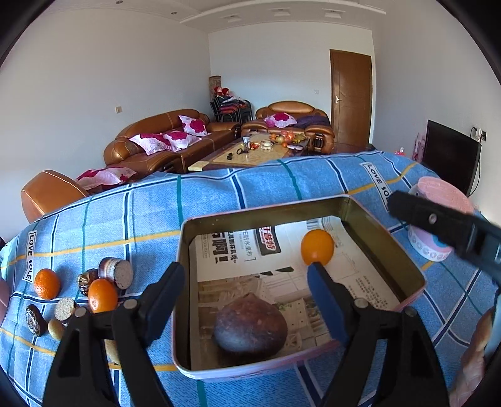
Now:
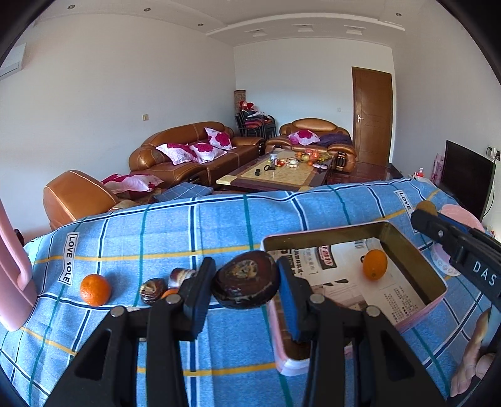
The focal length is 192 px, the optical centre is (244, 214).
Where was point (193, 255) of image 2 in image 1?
[126, 243]
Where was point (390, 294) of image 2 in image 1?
[350, 286]
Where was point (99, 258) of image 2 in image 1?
[52, 253]
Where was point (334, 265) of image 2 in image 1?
[278, 250]
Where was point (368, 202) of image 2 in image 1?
[326, 175]
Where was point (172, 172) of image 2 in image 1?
[146, 162]
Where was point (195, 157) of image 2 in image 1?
[168, 146]
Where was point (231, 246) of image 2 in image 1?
[162, 232]
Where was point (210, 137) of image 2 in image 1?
[184, 124]
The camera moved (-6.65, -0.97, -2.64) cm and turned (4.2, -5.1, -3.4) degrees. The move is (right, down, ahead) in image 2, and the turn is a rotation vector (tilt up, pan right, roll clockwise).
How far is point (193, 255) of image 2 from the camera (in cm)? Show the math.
Same point in image 1: (126, 243)
Lens distortion: too large to triangulate
Estimated depth: about 24.8 cm
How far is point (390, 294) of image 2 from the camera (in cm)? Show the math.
Same point in image 1: (350, 286)
Lens distortion: too large to triangulate
Estimated depth: about 17.0 cm
